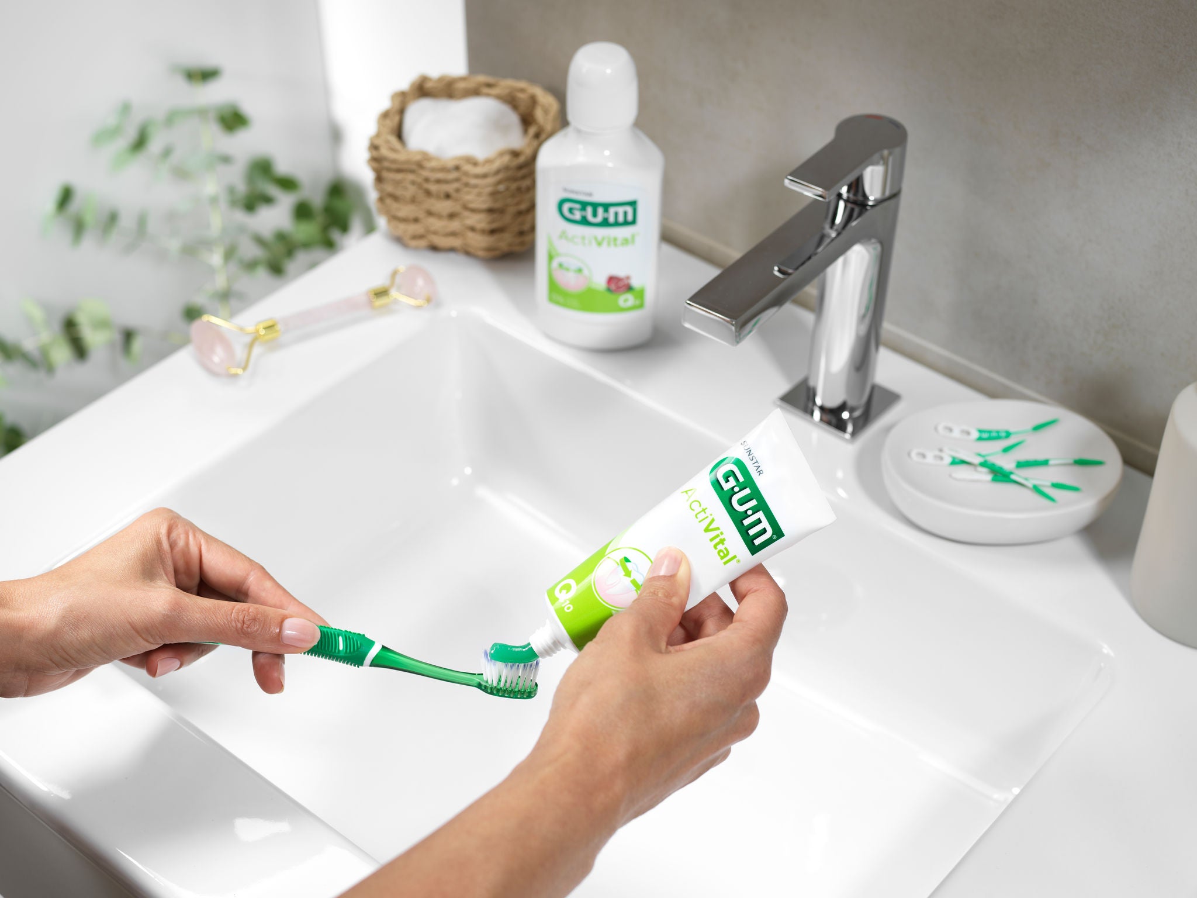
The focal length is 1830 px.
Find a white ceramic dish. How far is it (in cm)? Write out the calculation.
Pixel: (989, 498)
Edge pixels: (881, 467), (1120, 477)
Span in pixels = √((1120 - 881)² + (477 - 467)²) = 239 px
Physical span ≈ 12.4 cm
Depth = focal length × physical span / span in pixels = 1830 × 12.4 / 239 = 94.9 cm
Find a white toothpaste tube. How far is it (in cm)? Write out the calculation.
Pixel: (702, 528)
Edge pixels: (529, 641), (809, 466)
Span in pixels = √((809 - 529)² + (641 - 466)²) = 330 px
Physical span ≈ 14.7 cm
Depth = focal length × physical span / span in pixels = 1830 × 14.7 / 330 = 81.5 cm
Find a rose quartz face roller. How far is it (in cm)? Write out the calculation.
Pixel: (270, 330)
Edge pixels: (196, 351), (433, 282)
Span in pixels = √((433 - 196)² + (351 - 282)²) = 247 px
Physical span ≈ 14.6 cm
Depth = focal length × physical span / span in pixels = 1830 × 14.6 / 247 = 108.2 cm
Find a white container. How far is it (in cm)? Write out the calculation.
Pixel: (599, 210)
Edge pixels: (594, 348), (601, 42)
Span in pixels = √((601 - 594)² + (348 - 42)²) = 306 px
Physical span ≈ 16.8 cm
Depth = focal length × physical span / span in pixels = 1830 × 16.8 / 306 = 100.5 cm
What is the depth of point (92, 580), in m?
0.835
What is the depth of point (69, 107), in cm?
130.1
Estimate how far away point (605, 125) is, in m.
0.966
